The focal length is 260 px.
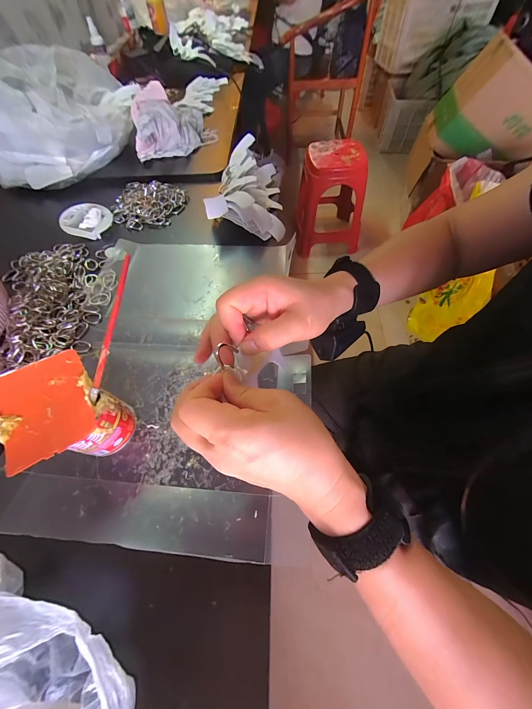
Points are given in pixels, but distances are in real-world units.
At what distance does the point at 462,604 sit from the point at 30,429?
0.357 m

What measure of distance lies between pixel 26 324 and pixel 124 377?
162 mm

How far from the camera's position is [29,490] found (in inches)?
10.99

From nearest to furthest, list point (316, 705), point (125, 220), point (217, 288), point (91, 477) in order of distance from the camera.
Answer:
point (91, 477)
point (217, 288)
point (125, 220)
point (316, 705)

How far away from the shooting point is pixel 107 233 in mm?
493

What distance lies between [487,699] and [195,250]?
0.545 m

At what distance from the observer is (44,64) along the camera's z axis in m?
0.549

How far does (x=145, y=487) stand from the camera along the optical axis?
10.95 inches

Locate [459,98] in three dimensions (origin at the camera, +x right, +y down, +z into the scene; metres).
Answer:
(0.844, -1.119, 1.134)

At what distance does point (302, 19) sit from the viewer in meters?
1.781

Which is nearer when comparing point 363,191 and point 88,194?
point 88,194

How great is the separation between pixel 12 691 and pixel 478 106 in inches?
78.28

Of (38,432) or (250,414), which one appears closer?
(250,414)

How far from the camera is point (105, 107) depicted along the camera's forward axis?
584mm

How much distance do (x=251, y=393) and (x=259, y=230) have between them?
36.7 cm

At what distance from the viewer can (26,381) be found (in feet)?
0.852

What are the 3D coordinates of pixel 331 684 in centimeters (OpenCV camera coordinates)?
(16.8, 85.4, 67.1)

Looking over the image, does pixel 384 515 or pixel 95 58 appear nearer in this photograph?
pixel 384 515

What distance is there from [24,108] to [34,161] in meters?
0.086

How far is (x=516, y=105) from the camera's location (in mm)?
1129

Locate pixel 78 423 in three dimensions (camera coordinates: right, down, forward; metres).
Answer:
(-0.175, 0.065, 0.244)

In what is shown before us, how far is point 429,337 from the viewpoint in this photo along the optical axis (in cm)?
103.3

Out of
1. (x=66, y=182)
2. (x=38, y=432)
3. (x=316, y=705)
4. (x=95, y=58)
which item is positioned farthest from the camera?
(x=95, y=58)
